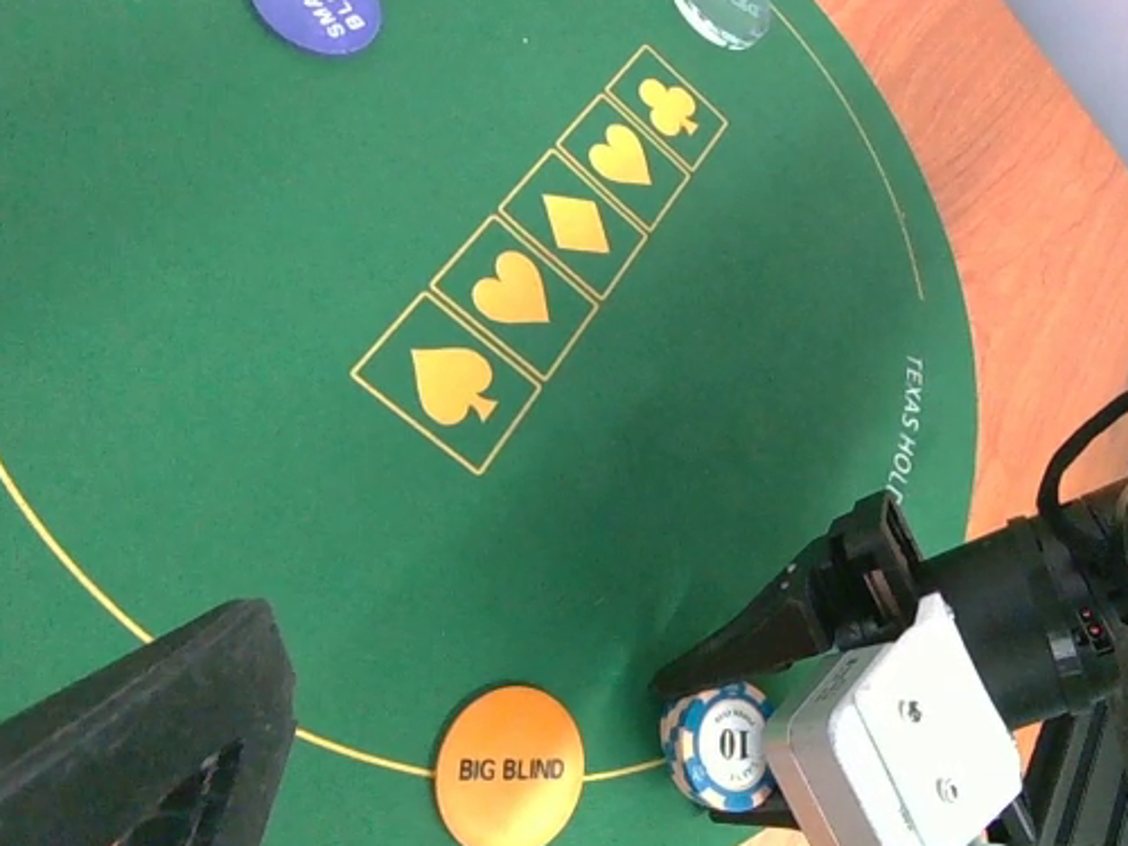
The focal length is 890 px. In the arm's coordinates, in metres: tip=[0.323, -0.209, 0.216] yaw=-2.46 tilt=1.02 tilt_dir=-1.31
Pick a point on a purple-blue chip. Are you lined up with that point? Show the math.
Purple-blue chip: pixel (314, 1)
Spot straight below the gripper: (302, 722)
Offset right in the image ≈ -0.043 m
Offset up in the image ≈ 0.246 m
Image right, in the arm's axes = (cos(yaw), sin(yaw)) = (cos(-2.46), sin(-2.46)) = (-0.777, -0.630)
Image up, in the arm's axes = (-sin(yaw), cos(yaw)) = (0.630, -0.777)
Move = offset right · image right + offset up · image up = -0.043 · (-0.777, -0.630) + 0.246 · (0.630, -0.777) = (0.188, -0.164) m
Goal = tip + move = (0.323, -0.209) + (0.188, -0.164) = (0.511, -0.373) m
Length of the move = √(0.188² + (-0.164)²) = 0.249 m
Lined up (within 0.02 m)? 0.249 ≥ 0.02, so no
